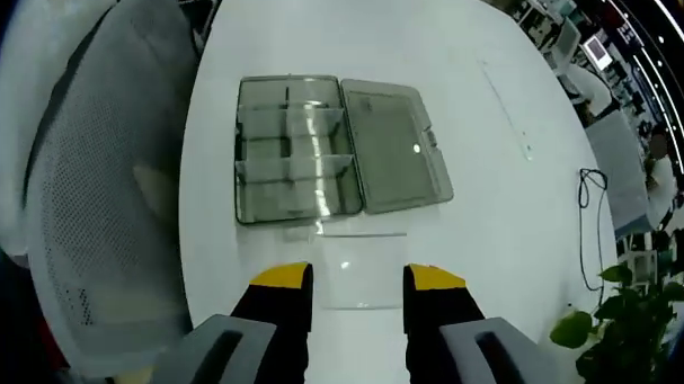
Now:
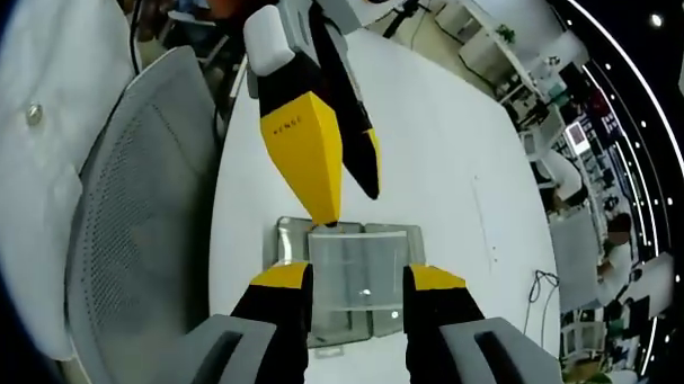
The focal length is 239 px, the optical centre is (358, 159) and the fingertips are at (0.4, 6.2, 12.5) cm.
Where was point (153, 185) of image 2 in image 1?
[131, 96]
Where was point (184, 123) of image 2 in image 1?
[161, 37]
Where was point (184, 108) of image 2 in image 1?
[160, 25]
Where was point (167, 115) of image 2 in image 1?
[143, 29]
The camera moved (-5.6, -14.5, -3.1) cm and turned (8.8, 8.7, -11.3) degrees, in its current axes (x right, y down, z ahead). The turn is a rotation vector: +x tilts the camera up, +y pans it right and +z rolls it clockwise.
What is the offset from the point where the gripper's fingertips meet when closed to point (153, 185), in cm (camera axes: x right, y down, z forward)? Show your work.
Same point in image 1: (131, 96)
Lens distortion: too large to triangulate
Estimated depth ≈ 18.2 cm
Right of the camera ≈ -21.6 cm
Down from the camera ≈ 2.7 cm
Offset = (right, down, depth) - fingertips = (-21.6, 2.7, 18.2) - (0.4, 6.2, 12.5) = (-22.0, -3.5, 5.7) cm
Between the fingers? no
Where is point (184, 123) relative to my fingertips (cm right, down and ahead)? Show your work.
Same point in image 1: (161, 37)
Lens distortion: too large to triangulate
Estimated depth ≈ 22.5 cm
Right of the camera ≈ -20.5 cm
Down from the camera ≈ -4.3 cm
Offset = (right, down, depth) - fingertips = (-20.5, -4.3, 22.5) - (0.4, 6.2, 12.5) = (-20.9, -10.5, 10.0) cm
Between the fingers? no
